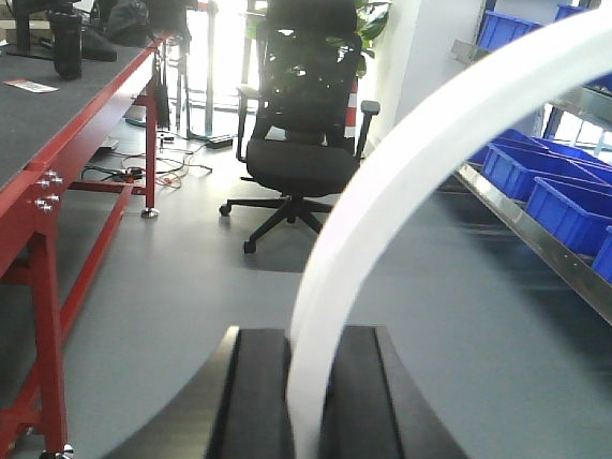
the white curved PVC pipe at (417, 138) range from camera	8.0 cm
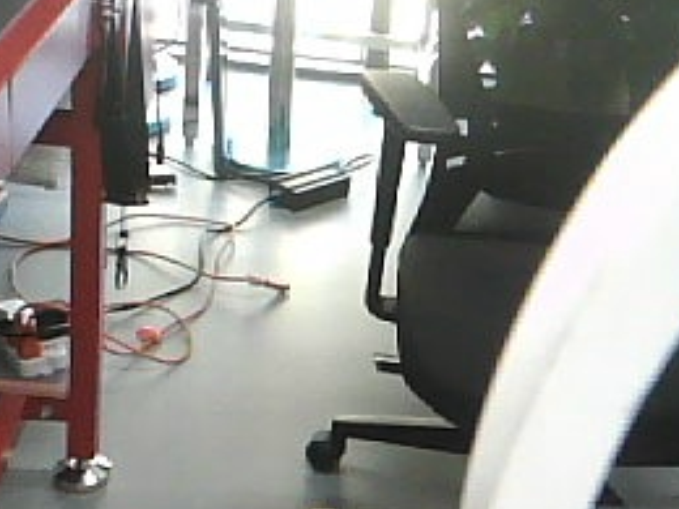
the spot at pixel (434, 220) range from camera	184.3 cm
